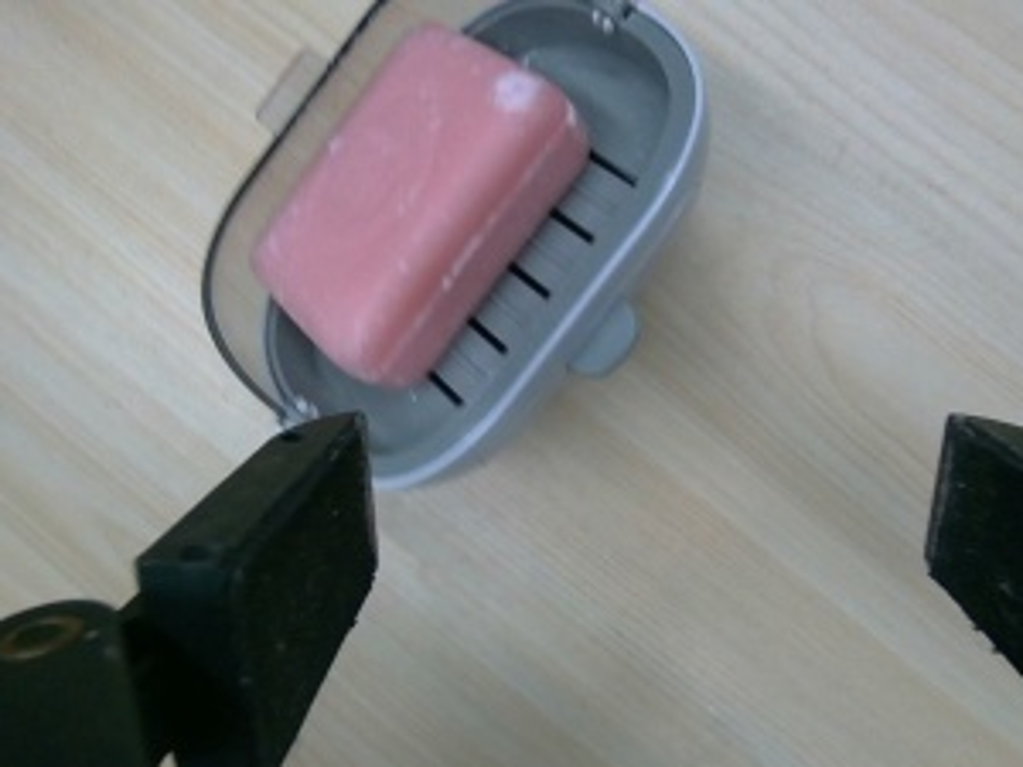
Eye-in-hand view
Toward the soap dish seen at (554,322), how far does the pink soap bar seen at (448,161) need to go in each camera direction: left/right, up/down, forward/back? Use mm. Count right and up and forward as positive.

[22, -32, 18]

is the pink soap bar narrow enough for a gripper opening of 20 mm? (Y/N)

N

